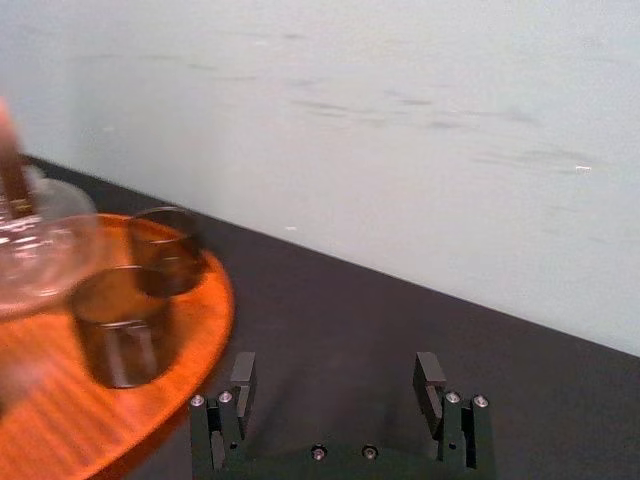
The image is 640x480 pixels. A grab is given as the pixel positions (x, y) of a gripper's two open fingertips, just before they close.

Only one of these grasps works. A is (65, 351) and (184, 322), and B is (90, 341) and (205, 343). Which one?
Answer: A

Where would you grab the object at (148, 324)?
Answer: [[61, 344], [186, 320]]

